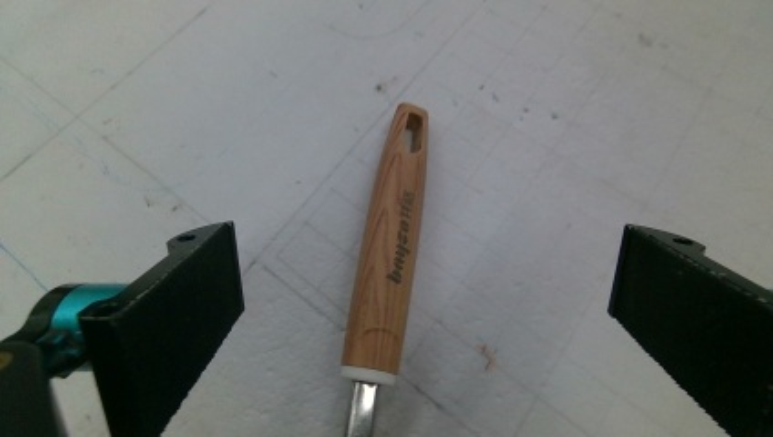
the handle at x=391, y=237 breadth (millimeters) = 21
